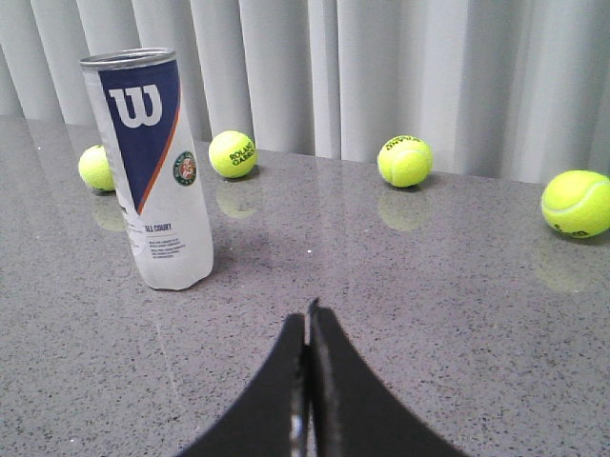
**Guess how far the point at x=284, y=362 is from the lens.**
9 cm

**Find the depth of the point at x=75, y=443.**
30 cm

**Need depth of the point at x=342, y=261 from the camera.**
47 cm

